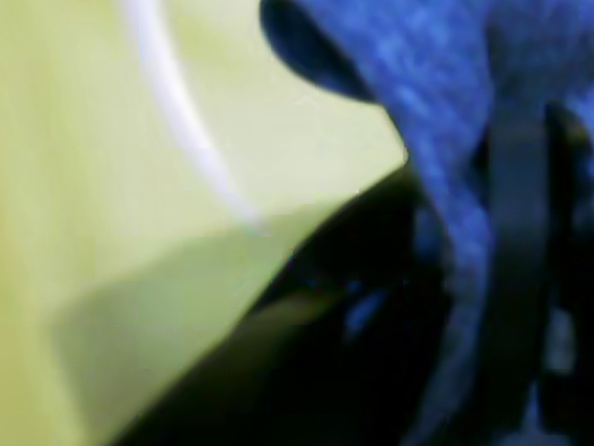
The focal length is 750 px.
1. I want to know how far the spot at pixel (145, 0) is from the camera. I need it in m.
0.210 m.
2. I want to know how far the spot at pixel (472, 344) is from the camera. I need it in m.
0.094 m.
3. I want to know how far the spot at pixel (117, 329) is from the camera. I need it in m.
0.186 m.
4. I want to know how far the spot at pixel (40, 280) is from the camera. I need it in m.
0.187 m.
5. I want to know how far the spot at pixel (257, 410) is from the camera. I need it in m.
0.070 m.
